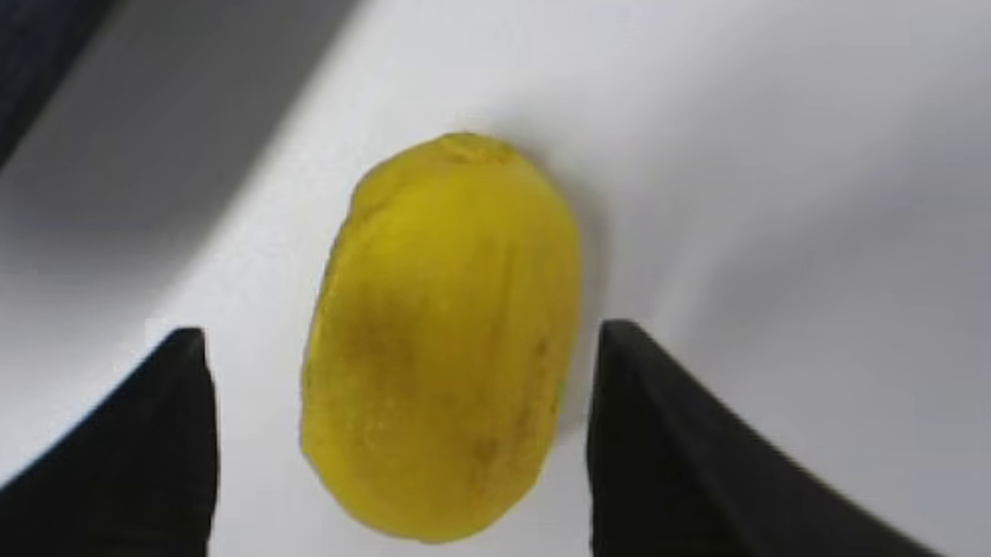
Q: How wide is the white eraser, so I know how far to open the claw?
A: I can't spot any white eraser.
